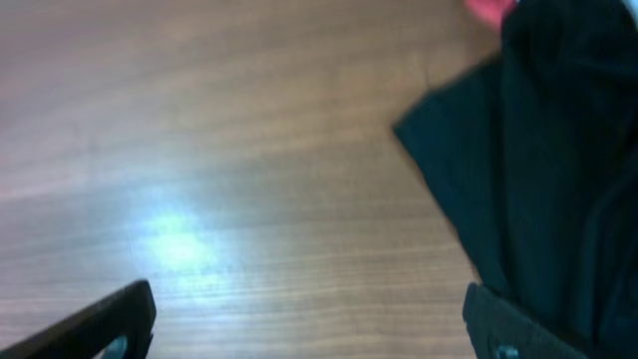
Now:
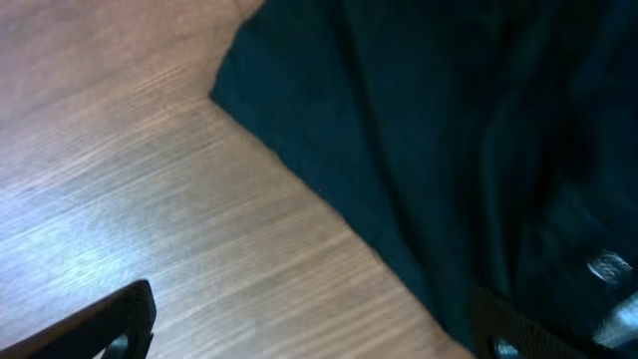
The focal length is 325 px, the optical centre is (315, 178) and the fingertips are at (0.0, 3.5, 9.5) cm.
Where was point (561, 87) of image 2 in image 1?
out of view
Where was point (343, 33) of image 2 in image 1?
[496, 115]
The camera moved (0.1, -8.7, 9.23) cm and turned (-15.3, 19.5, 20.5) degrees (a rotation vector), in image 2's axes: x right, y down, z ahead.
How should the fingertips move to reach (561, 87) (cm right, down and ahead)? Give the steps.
Same point in image 1: out of view, so can't triangulate
Depth ≈ 21.3 cm
Right of the camera ≈ 16.4 cm
Down from the camera ≈ -6.1 cm
Offset = (right, down, depth) - fingertips = (16.4, -6.1, 21.3) - (0.0, 3.5, 9.5) = (16.4, -9.6, 11.8) cm
Between the fingers? no
